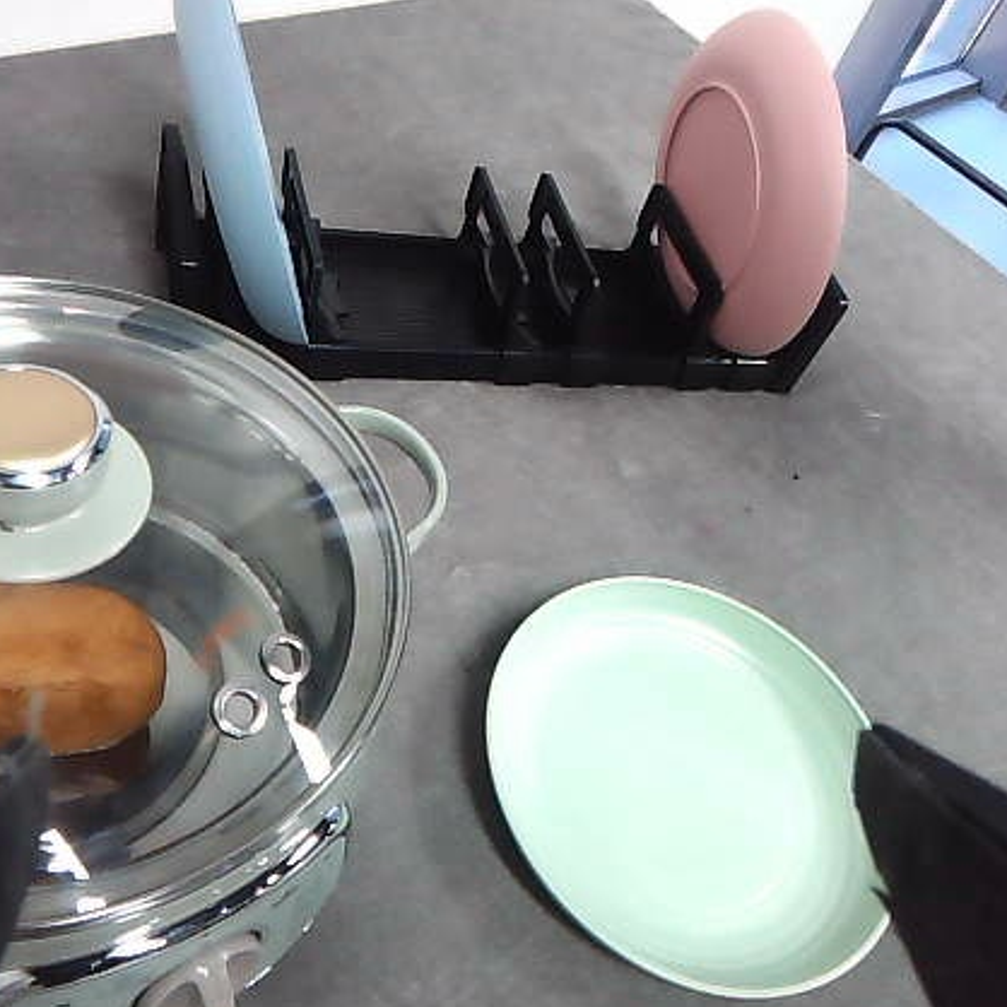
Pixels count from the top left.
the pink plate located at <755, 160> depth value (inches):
23.8
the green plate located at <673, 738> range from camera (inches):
20.9
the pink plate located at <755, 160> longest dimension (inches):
7.0
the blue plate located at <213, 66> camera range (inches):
18.7
